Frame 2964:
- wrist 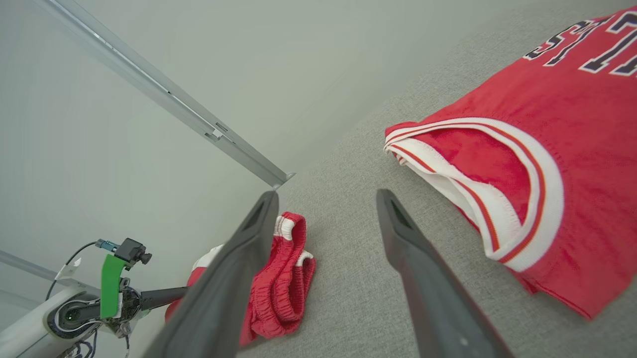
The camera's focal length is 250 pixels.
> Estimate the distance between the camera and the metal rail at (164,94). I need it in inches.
25
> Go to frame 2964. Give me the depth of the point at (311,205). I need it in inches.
14
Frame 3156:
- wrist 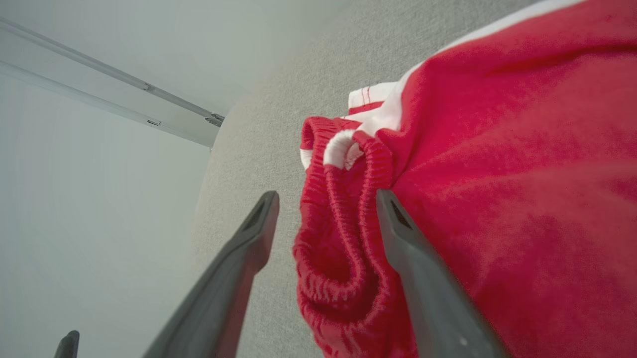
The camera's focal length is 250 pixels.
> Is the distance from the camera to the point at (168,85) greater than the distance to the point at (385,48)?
yes
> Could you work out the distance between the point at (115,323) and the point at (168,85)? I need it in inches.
33
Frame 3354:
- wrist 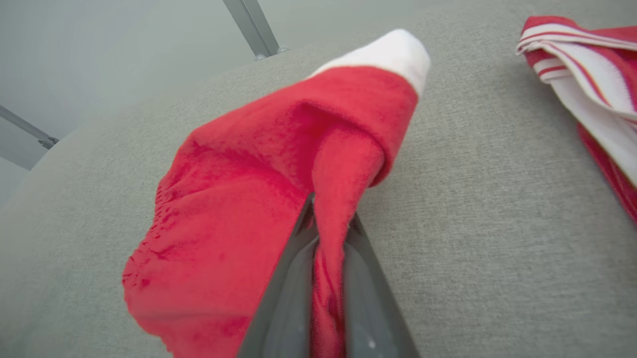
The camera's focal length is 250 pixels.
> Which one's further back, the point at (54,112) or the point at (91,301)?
point at (54,112)
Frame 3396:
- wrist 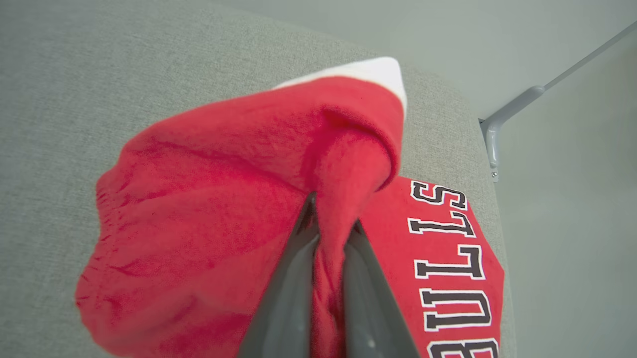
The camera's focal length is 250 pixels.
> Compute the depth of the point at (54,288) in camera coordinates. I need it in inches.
5
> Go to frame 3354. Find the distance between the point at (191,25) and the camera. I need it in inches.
23
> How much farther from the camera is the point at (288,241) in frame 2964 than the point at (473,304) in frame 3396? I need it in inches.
3
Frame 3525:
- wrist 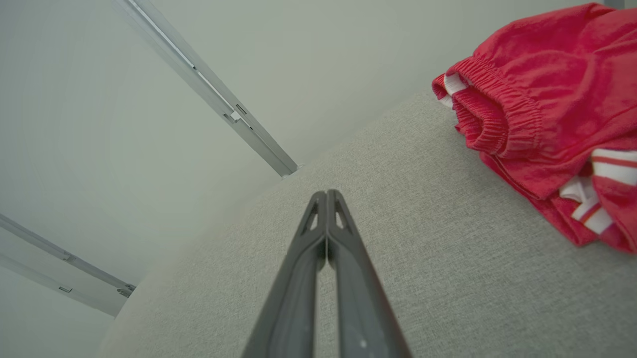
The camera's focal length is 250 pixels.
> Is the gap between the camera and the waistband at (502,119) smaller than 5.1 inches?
no
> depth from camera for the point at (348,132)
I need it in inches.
29
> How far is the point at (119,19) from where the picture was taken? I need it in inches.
23
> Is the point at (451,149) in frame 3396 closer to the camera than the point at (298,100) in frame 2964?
yes
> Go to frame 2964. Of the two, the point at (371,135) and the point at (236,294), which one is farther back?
point at (371,135)
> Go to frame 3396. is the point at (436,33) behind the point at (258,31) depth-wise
yes
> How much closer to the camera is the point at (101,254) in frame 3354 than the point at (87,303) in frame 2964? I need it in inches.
4
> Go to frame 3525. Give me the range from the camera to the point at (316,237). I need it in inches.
3
